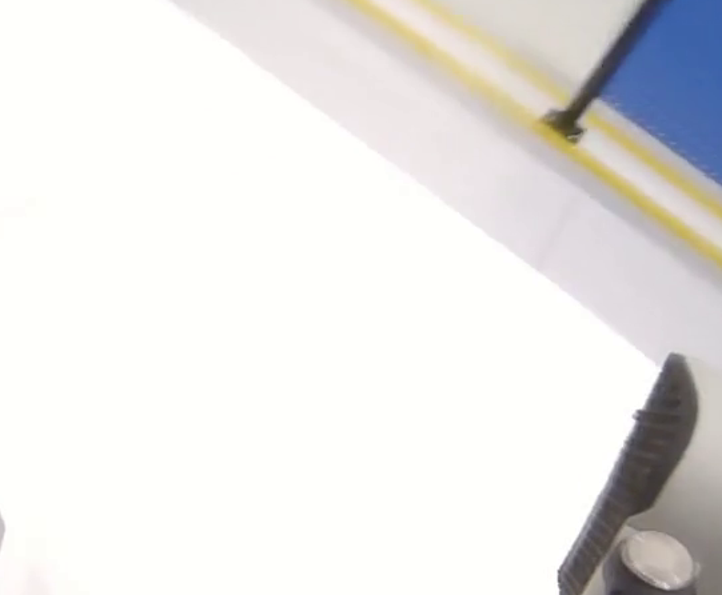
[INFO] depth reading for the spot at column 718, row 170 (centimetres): 202
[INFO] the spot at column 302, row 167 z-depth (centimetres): 46
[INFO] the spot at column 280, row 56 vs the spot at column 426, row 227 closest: spot at column 426, row 227
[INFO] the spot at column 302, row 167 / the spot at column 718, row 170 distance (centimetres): 194
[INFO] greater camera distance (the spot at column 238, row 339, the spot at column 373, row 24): spot at column 373, row 24
